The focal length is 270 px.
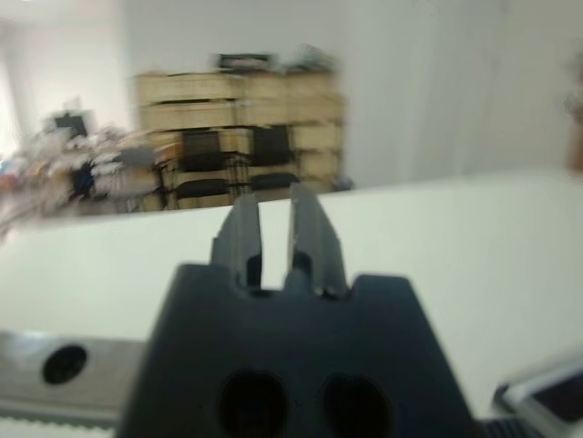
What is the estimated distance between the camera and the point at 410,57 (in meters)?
2.362

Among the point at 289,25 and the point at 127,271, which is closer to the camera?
the point at 127,271

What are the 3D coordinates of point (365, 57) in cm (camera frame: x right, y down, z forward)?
(83.7, -151.6, 249.1)

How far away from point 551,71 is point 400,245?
229.3 centimetres

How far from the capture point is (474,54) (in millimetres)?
2179

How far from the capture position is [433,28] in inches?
87.79

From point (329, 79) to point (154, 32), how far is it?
1813 millimetres

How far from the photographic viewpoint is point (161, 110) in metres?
2.528

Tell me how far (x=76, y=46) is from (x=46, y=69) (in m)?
0.451

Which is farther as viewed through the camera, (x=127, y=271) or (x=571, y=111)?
(x=571, y=111)

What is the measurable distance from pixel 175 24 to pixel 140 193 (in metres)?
1.811

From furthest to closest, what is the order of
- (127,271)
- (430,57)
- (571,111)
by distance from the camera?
(430,57) → (571,111) → (127,271)

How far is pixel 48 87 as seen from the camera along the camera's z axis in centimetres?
292.2

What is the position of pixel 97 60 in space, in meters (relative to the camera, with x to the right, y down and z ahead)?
(-1.879, -1.681, 2.800)

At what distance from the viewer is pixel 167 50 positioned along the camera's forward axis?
272.9 centimetres

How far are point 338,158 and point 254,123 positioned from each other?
3.051 ft

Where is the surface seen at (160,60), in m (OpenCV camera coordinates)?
(-1.184, -1.647, 2.765)

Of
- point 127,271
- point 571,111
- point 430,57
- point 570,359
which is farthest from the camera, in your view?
point 430,57

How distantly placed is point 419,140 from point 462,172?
50.1 centimetres

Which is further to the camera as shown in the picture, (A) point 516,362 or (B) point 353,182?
(B) point 353,182

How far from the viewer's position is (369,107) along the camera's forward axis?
2612mm

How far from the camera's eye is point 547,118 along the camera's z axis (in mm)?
1747

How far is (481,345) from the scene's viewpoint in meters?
0.229
